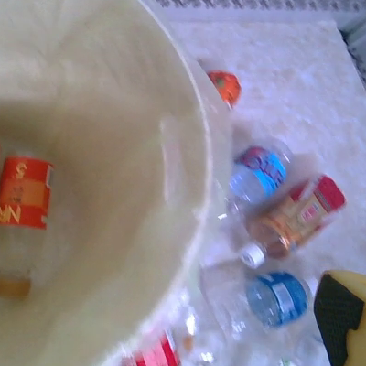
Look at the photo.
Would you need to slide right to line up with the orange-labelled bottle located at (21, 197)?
nope
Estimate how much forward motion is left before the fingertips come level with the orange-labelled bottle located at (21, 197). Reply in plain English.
About 26 cm, forward only.
